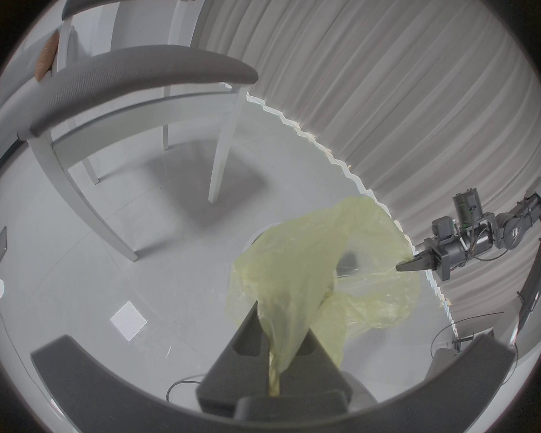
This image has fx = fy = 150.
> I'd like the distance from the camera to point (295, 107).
approximately 114 cm
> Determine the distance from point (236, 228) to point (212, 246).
approximately 11 cm
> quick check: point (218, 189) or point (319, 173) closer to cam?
point (218, 189)
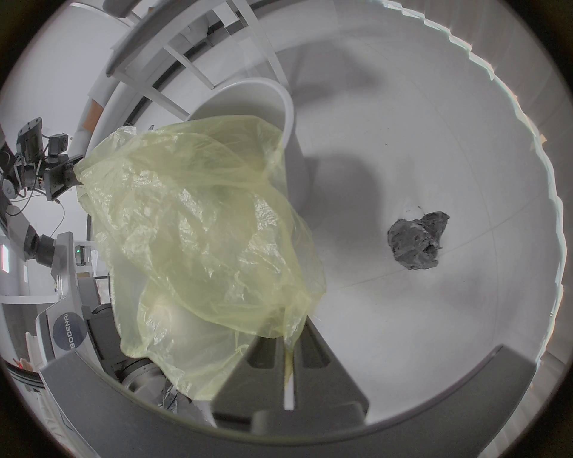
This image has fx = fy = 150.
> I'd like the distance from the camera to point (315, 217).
approximately 36 cm
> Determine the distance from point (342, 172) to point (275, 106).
approximately 22 cm
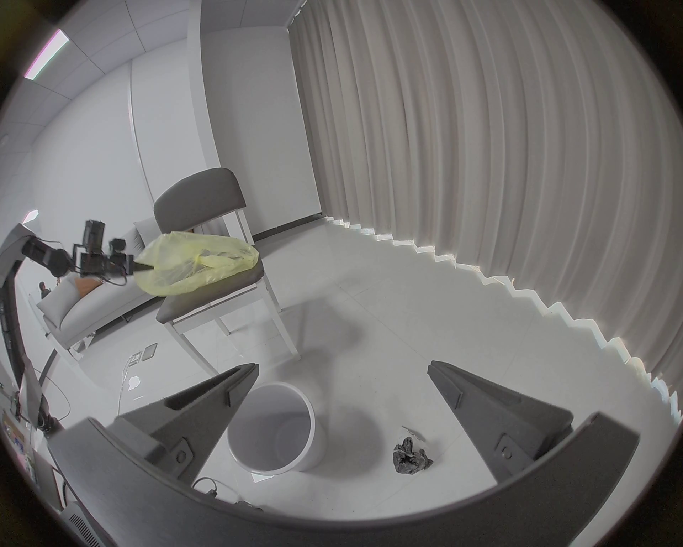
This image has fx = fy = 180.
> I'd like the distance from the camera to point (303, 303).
approximately 106 cm
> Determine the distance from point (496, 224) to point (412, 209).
approximately 63 cm
